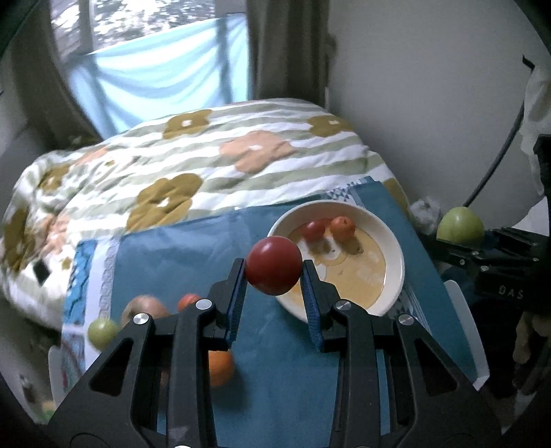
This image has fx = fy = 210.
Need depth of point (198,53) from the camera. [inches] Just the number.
41.2
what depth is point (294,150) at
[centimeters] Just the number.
81.5
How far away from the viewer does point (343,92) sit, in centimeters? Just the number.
110.3
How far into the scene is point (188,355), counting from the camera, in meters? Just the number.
0.048
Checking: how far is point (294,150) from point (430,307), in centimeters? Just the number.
71.5
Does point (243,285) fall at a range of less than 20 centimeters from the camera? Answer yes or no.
yes
